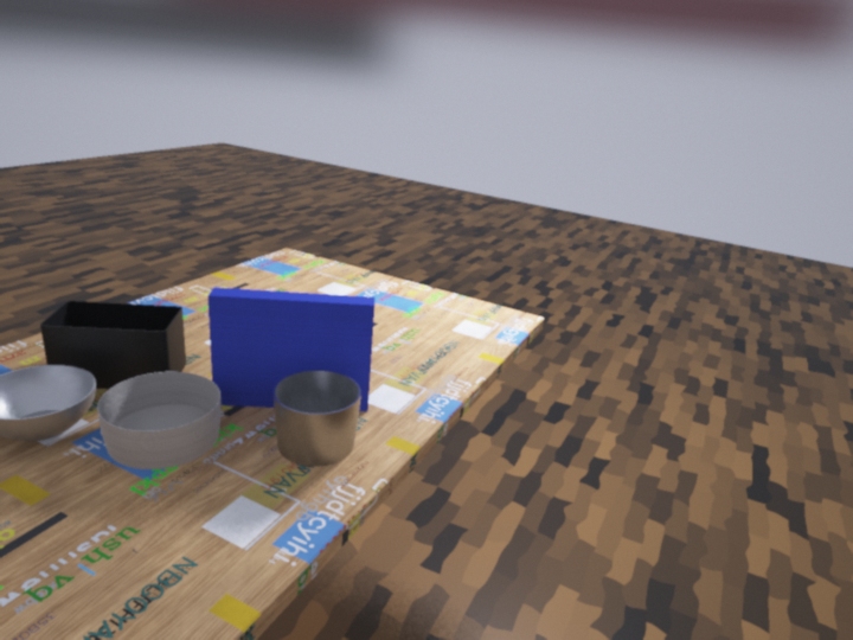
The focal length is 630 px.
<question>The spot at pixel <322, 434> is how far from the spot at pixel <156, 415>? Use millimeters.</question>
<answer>249</answer>
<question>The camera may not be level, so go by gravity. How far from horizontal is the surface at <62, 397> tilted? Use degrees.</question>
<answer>47</answer>
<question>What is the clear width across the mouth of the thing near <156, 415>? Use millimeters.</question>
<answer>141</answer>
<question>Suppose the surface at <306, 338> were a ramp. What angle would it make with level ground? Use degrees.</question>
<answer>90</answer>
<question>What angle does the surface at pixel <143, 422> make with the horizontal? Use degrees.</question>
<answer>0</answer>
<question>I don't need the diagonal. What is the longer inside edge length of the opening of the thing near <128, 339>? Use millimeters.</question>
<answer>165</answer>
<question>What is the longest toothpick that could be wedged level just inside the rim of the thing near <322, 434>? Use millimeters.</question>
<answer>106</answer>
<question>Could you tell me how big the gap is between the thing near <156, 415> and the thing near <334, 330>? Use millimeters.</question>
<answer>21</answer>
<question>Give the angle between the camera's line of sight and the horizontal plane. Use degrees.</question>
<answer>24</answer>
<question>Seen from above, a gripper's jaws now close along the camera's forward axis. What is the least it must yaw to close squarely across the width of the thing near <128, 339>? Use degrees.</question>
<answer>5</answer>
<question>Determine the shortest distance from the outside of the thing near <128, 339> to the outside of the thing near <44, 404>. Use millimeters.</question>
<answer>32</answer>
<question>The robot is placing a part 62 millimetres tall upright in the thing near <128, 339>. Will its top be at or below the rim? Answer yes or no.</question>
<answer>yes</answer>
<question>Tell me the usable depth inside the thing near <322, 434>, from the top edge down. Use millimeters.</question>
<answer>74</answer>
